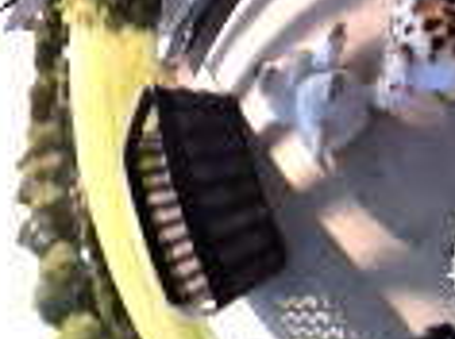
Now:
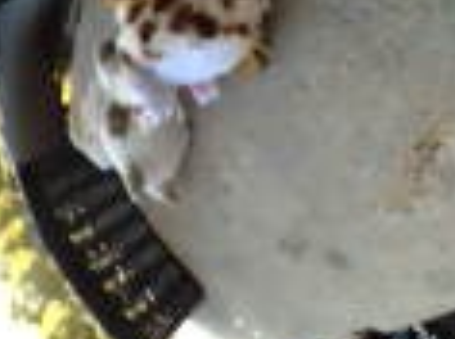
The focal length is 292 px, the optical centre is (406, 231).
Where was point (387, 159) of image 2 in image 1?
out of view
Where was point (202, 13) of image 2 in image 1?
out of view
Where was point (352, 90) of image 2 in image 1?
out of view
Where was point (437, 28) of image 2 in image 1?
out of view
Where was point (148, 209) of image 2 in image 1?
[267, 174]
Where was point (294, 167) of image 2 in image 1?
[452, 172]
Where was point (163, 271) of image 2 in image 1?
[260, 231]
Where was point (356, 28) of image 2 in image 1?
out of view
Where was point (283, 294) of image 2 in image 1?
[377, 278]
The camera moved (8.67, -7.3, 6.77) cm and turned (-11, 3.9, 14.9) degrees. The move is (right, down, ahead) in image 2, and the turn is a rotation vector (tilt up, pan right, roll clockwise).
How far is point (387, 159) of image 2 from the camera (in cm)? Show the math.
Same point in image 1: out of view, so can't triangulate
Estimated depth ≈ 18.4 cm
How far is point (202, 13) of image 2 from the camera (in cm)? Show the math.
Same point in image 1: out of view, so can't triangulate
Estimated depth ≈ 9.2 cm
